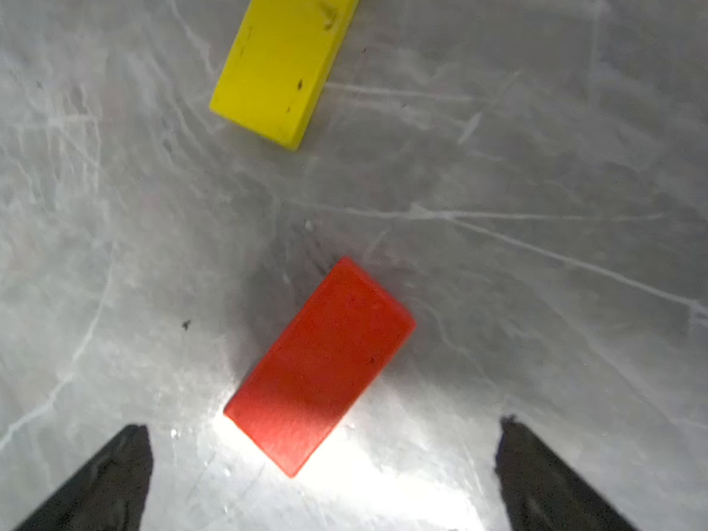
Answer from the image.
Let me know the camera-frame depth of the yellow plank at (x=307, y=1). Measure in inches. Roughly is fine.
The z-distance from the camera to the yellow plank at (x=307, y=1) is 5 inches.
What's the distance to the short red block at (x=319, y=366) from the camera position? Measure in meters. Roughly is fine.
In camera coordinates, the short red block at (x=319, y=366) has a depth of 0.12 meters.
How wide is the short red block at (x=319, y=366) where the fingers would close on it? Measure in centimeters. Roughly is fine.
The real-world width of the short red block at (x=319, y=366) is close to 3 centimeters.
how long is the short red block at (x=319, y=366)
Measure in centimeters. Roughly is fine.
Tip to tip, the short red block at (x=319, y=366) measures about 6 centimeters.
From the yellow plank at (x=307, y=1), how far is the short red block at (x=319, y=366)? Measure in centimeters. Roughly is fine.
The distance from the yellow plank at (x=307, y=1) to the short red block at (x=319, y=366) is 10 centimeters.
